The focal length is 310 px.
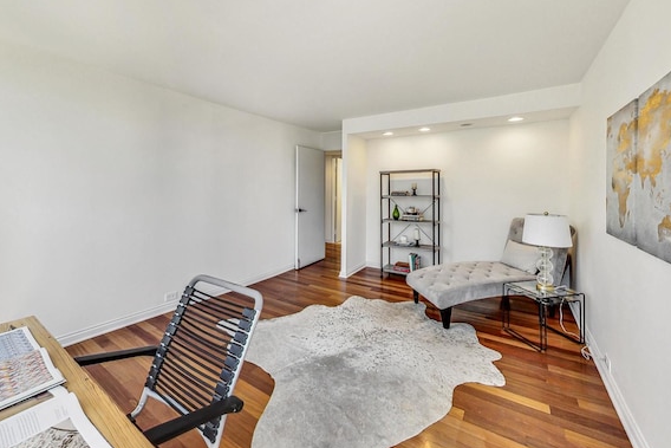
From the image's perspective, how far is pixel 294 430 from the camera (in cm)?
170

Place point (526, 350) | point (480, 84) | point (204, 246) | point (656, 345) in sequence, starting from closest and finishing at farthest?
point (656, 345) < point (526, 350) < point (480, 84) < point (204, 246)

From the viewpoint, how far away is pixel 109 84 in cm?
274

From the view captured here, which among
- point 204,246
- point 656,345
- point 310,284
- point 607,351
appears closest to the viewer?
point 656,345

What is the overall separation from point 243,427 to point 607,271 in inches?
101

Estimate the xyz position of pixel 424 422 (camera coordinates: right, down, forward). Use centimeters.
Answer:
(51, 114, 179)

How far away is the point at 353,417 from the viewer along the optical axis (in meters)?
1.80

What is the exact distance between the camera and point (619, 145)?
6.11 ft

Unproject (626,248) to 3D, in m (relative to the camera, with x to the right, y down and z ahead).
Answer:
(1.70, 0.14, 1.81)

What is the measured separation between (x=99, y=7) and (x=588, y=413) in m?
3.75

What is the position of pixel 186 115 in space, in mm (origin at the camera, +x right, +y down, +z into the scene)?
(-1652, -1202, 3383)

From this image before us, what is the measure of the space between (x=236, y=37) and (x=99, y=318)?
2.69m

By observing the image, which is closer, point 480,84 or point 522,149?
point 480,84

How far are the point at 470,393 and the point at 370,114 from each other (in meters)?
3.42

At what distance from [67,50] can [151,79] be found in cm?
67

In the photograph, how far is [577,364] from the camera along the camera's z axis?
2.35 metres

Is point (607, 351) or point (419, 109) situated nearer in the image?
point (607, 351)

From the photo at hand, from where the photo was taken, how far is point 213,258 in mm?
3814

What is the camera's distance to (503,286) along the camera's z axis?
3041 millimetres

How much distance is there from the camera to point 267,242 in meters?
4.66

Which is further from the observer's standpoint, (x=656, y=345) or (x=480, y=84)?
(x=480, y=84)

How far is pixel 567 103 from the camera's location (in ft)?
10.3

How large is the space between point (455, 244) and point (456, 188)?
0.81m
